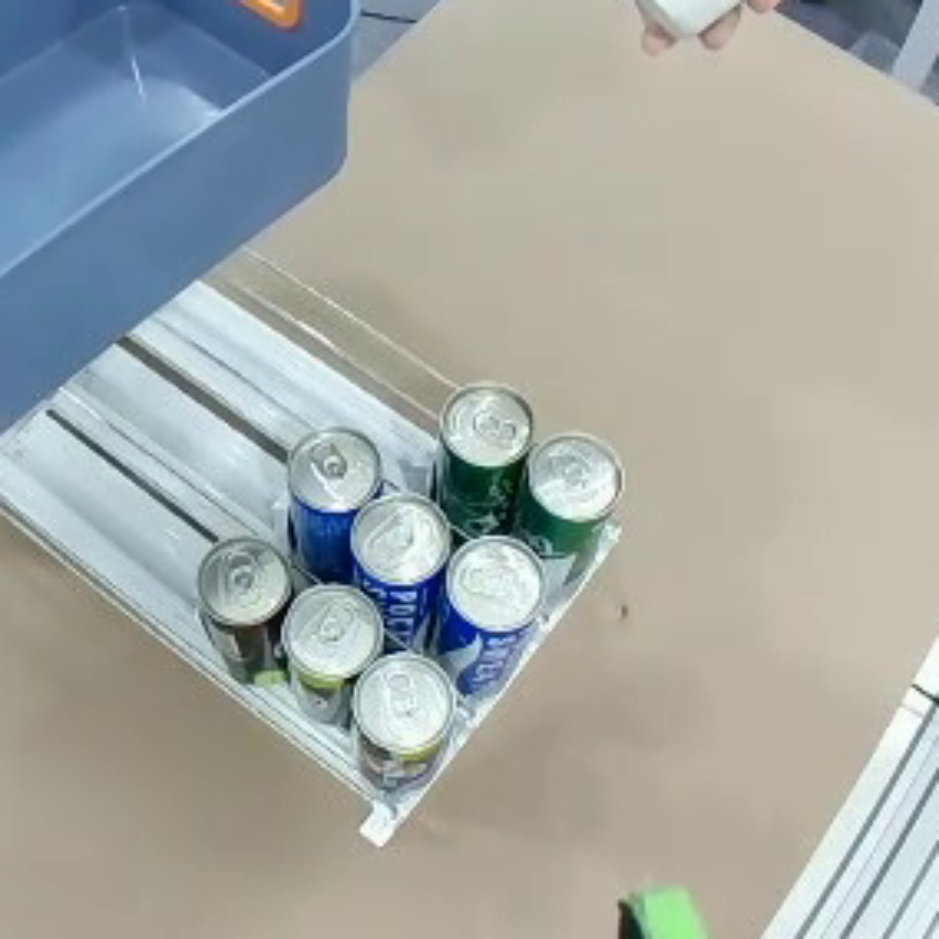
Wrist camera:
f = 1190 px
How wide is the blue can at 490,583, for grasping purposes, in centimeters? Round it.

5 cm

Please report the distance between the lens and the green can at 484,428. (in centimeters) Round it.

63 cm

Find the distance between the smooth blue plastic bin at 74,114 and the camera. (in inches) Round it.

23 in

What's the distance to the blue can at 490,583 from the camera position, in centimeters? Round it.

60 cm

